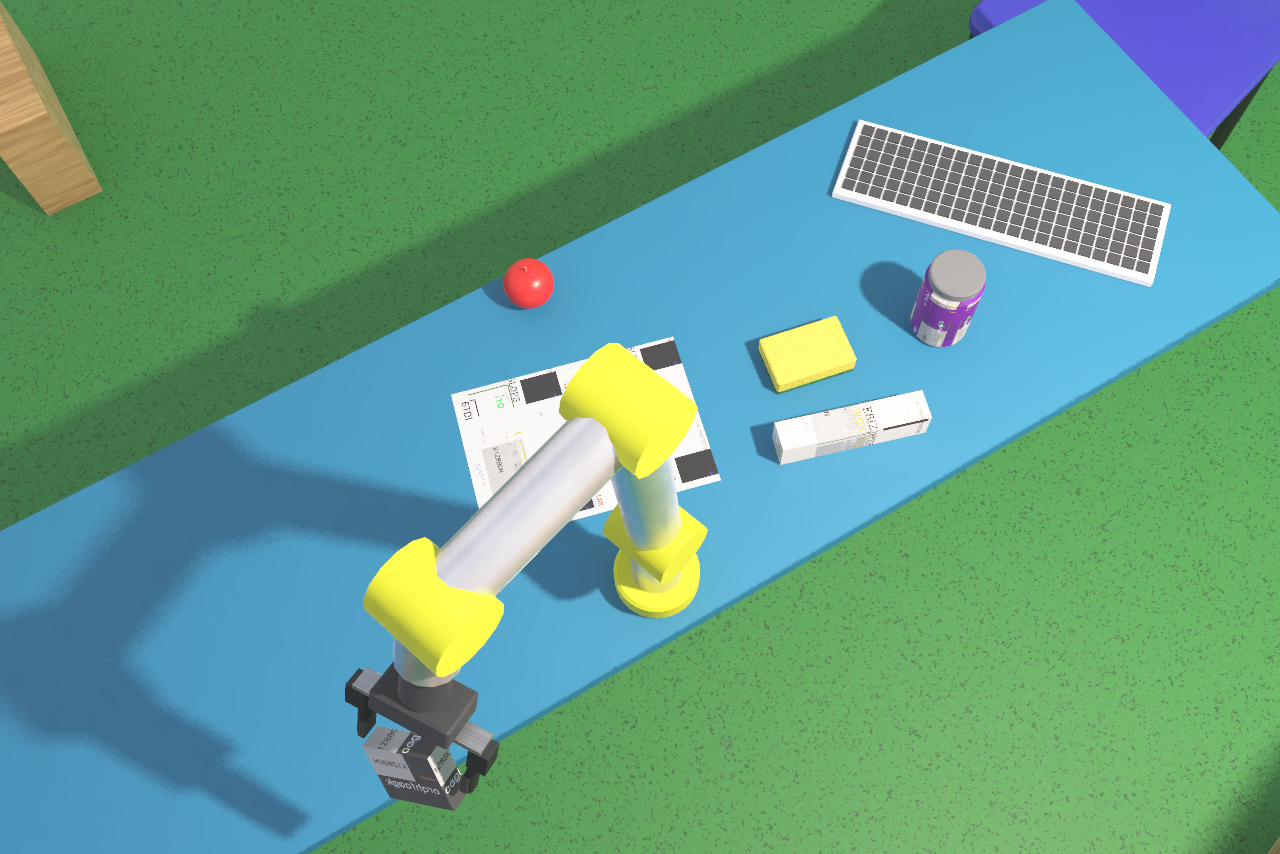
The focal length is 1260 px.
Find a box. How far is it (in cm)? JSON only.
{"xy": [851, 427], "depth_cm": 154.0}
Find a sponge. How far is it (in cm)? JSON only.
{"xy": [806, 355], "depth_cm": 160.0}
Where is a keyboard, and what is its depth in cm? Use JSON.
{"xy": [1004, 202], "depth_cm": 170.3}
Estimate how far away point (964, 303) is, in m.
1.53
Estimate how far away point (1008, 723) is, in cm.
211.4
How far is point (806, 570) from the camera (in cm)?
223.3
